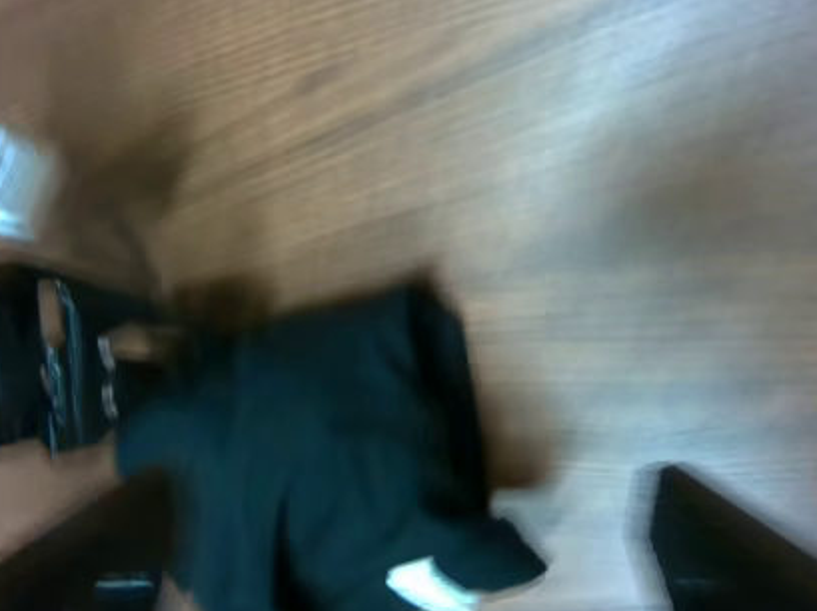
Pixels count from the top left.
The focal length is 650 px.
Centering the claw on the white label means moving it 0.3 inches to the right and 7.6 inches down.
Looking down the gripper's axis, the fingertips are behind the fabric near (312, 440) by 6.8 inches.
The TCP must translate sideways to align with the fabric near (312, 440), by 1.9 inches to the left.
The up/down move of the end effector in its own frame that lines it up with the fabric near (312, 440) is 5.3 inches down.
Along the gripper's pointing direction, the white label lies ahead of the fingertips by 5.3 inches.
